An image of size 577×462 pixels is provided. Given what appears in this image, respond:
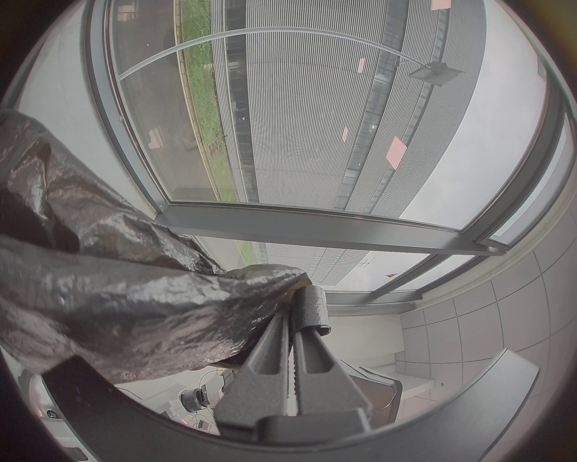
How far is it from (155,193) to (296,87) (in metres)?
0.79

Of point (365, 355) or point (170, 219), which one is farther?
point (365, 355)

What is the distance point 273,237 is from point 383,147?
567 mm

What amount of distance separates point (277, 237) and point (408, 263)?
4.082 feet

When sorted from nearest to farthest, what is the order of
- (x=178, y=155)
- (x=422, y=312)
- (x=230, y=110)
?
(x=230, y=110), (x=178, y=155), (x=422, y=312)

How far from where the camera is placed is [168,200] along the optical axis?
0.73 m

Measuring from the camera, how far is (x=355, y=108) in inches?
14.97

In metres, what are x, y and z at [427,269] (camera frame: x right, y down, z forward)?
(1.217, 0.336, 1.062)

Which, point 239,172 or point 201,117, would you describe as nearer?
point 201,117

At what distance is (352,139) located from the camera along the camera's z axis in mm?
470

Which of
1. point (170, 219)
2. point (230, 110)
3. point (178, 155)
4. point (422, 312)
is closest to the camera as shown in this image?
point (230, 110)

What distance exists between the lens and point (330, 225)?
2.342 ft

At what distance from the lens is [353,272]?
1.35m

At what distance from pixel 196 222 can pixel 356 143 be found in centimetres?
76.1

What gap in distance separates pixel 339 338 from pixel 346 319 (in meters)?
0.32

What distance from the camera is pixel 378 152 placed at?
0.49 m

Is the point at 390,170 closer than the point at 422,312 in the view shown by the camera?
Yes

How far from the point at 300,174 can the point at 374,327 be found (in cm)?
276.5

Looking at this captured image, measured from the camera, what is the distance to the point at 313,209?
0.75 m

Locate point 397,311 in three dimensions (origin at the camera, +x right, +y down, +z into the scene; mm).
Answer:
(1816, 1331, 2081)

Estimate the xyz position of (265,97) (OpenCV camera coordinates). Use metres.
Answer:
(-0.070, -0.405, 0.376)

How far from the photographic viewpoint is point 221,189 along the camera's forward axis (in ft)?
2.25

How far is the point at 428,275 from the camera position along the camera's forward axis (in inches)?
57.45
